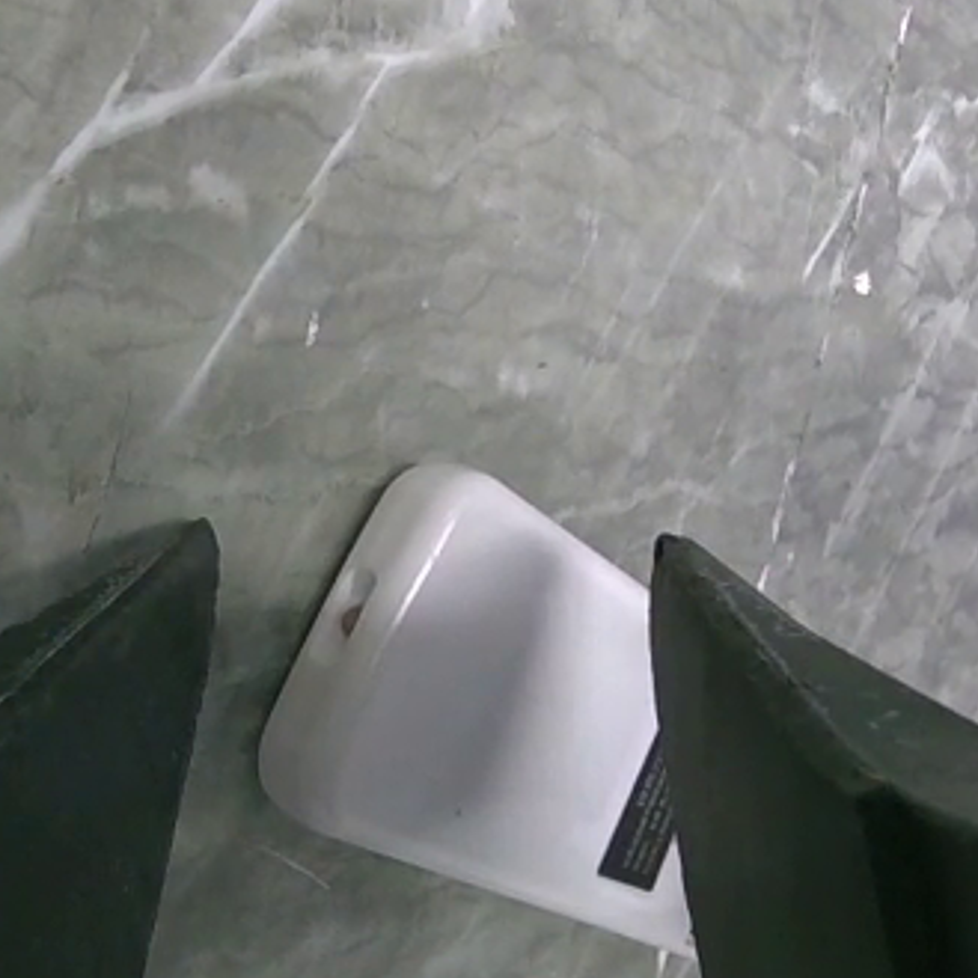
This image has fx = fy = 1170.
[request] distance left right from fingers to the dark label?
[reply] right by 34mm
